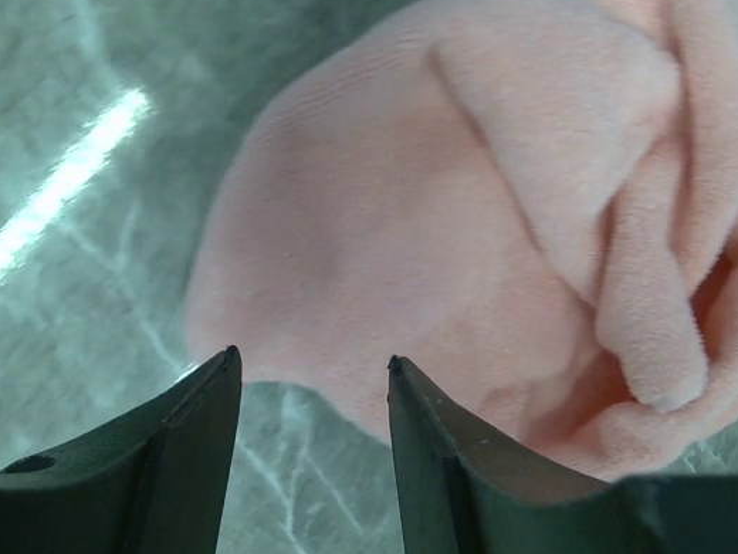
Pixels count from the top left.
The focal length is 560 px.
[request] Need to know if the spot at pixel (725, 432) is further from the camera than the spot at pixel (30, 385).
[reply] Yes.
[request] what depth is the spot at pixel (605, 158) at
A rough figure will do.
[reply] 8 inches.
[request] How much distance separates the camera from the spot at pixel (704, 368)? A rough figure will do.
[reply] 8 inches.
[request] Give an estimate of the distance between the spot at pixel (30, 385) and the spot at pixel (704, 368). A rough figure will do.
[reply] 10 inches.
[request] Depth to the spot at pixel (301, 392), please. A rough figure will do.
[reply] 9 inches.
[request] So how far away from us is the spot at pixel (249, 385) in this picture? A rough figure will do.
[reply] 9 inches.
